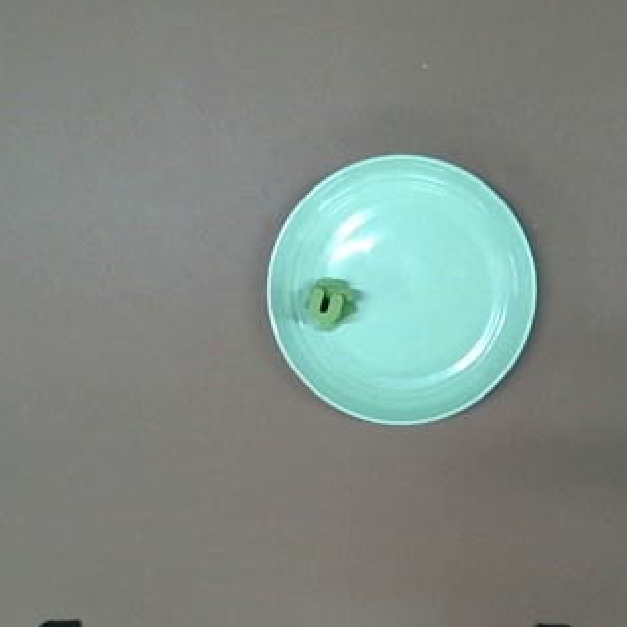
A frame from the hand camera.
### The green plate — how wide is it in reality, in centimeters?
20 cm

